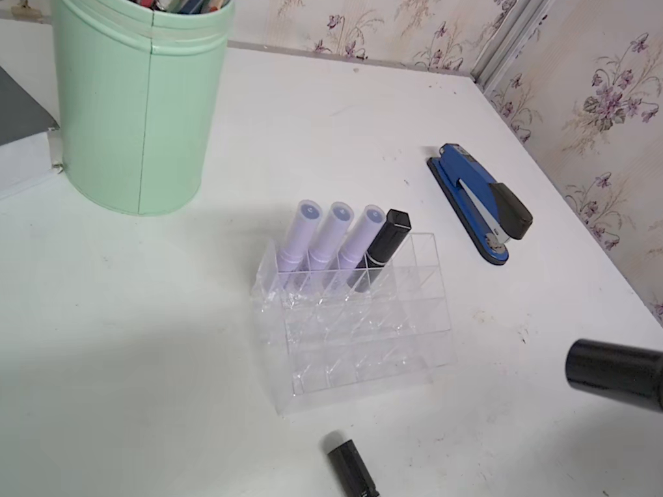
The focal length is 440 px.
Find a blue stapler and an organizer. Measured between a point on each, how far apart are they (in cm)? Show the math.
Blue stapler: at (493, 214), depth ≈ 49.7 cm
Organizer: at (350, 328), depth ≈ 36.9 cm
Gap across the image ≈ 19.8 cm
Depth gap = 49.7 − 36.9 = 12.8 cm
Distance = √(gap across the image² + depth gap²) = √(19.8² + 12.8²) = 23.6 cm
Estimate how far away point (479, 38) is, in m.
0.781
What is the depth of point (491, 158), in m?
0.641
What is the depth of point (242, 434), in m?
0.296
